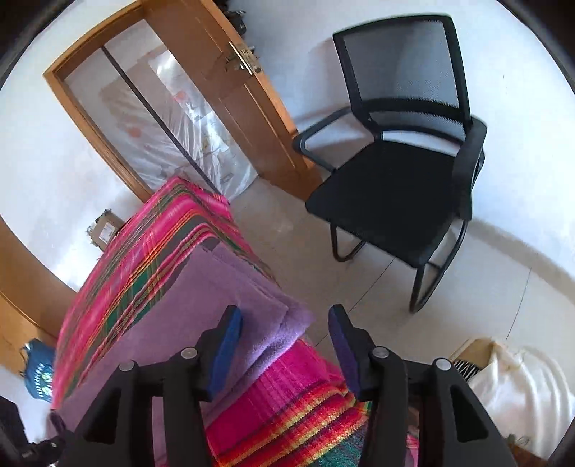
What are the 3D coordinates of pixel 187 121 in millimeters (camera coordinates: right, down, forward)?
(-763, -1026, 1367)

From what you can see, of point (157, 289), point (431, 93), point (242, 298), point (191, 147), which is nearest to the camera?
point (242, 298)

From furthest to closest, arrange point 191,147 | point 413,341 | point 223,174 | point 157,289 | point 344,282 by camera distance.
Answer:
point 223,174 → point 191,147 → point 344,282 → point 413,341 → point 157,289

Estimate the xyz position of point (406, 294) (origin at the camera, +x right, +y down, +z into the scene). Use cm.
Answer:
(45.3, 15.4, 72.4)

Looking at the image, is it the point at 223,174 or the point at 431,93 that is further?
the point at 223,174

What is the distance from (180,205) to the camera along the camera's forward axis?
33.1cm

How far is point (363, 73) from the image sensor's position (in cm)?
50.9

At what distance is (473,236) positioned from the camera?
0.689 metres

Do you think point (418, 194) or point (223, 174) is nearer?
point (418, 194)

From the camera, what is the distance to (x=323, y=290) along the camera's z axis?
0.916m

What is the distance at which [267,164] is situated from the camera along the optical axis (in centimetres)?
141.4

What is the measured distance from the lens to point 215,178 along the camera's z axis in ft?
5.600

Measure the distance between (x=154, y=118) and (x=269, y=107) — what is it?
1.119 meters

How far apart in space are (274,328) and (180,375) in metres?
0.053

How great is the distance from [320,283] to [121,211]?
133.6 cm

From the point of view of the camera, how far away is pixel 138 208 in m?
1.229

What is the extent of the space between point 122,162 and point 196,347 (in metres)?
1.551

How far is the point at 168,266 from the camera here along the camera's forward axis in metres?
0.224

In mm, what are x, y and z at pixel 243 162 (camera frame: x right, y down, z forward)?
(-364, -791, 1787)

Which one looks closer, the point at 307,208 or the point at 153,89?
the point at 307,208

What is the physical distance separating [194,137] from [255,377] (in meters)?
1.817

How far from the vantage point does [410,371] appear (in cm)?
6.5

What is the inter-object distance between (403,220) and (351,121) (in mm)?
609
